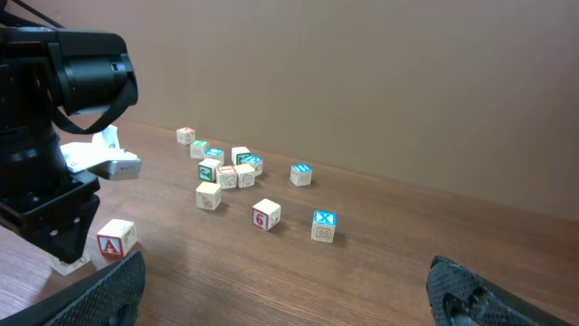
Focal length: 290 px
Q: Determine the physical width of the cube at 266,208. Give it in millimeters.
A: 37 millimeters
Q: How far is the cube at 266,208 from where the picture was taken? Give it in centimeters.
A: 41.3 centimeters
